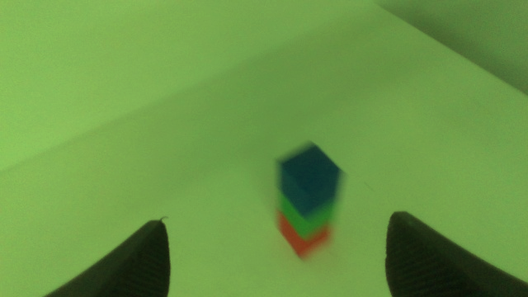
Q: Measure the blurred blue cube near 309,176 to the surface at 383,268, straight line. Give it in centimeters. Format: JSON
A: {"answer_cm": 18.7}
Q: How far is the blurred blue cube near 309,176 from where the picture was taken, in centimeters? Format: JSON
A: {"answer_cm": 39.3}
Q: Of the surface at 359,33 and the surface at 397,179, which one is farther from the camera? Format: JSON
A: {"answer": "surface at 359,33"}
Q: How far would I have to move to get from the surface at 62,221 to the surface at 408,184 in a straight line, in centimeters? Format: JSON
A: {"answer_cm": 50.9}
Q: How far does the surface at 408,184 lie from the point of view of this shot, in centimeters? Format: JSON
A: {"answer_cm": 56.5}
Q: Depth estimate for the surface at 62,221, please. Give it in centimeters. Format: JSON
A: {"answer_cm": 53.9}
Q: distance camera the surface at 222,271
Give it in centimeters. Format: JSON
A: {"answer_cm": 48.3}
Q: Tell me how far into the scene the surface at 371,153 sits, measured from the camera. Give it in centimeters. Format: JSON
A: {"answer_cm": 60.6}
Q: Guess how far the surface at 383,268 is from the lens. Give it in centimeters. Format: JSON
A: {"answer_cm": 48.3}
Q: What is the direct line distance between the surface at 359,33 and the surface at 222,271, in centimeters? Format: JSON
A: {"answer_cm": 60.1}
